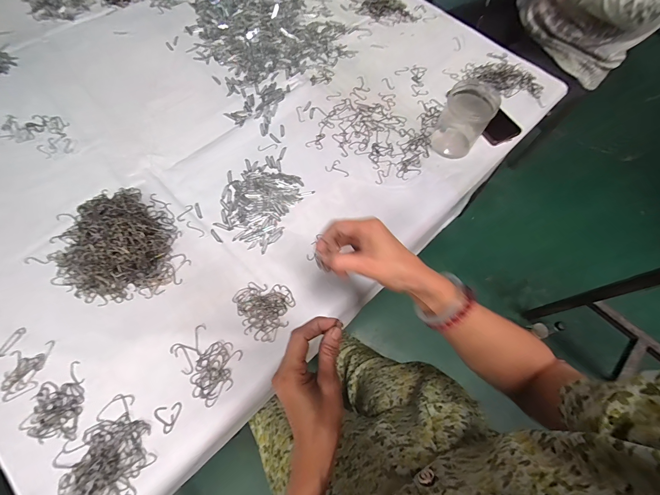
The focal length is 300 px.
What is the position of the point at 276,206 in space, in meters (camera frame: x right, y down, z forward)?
(-0.097, -0.074, 0.554)

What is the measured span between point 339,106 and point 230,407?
59.7 cm

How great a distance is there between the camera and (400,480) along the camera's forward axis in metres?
0.347

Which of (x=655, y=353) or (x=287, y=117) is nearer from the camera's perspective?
(x=287, y=117)

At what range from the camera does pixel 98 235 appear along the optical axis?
0.457 m

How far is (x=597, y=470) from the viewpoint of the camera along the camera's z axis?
224 mm

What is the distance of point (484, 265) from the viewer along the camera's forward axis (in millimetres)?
1458

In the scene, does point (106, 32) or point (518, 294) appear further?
point (518, 294)

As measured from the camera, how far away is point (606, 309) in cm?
95.6

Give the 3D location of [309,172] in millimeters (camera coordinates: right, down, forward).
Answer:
(-40, -144, 587)

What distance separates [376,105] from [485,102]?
0.216 metres

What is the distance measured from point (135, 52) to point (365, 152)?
0.579 m

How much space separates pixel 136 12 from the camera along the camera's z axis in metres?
0.743

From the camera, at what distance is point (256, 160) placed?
0.595 metres

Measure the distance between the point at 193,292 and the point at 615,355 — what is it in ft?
5.346

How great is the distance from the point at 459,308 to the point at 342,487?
0.899ft

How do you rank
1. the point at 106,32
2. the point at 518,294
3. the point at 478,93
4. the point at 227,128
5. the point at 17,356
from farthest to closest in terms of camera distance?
the point at 518,294 > the point at 106,32 > the point at 227,128 > the point at 478,93 > the point at 17,356

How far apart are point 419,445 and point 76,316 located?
0.525 meters

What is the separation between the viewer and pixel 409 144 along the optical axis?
625mm

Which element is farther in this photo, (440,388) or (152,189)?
(152,189)

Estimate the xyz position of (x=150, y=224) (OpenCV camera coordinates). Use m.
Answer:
(-0.296, -0.039, 0.502)

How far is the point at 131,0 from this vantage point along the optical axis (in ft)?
2.482

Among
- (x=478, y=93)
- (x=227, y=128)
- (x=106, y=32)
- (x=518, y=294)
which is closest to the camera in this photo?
(x=478, y=93)
